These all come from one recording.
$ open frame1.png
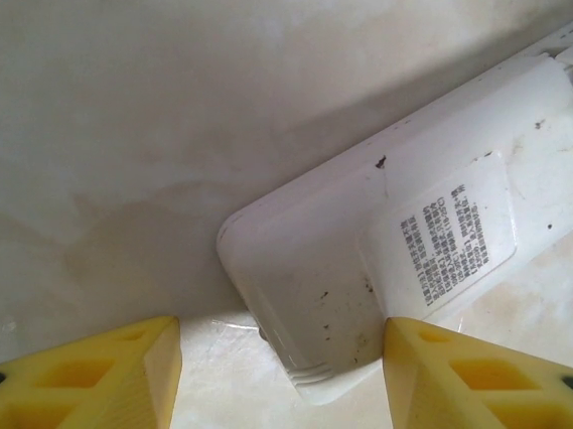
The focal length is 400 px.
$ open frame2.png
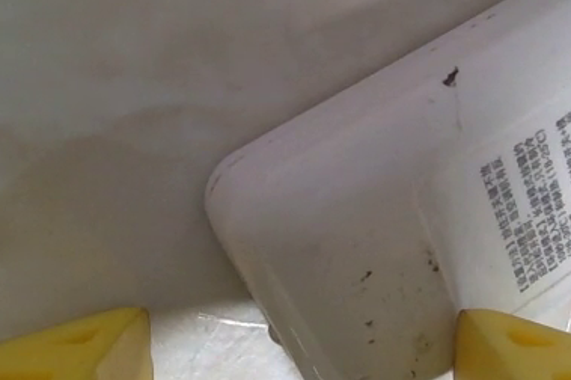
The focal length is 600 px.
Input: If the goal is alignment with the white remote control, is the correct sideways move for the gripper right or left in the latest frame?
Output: Right.
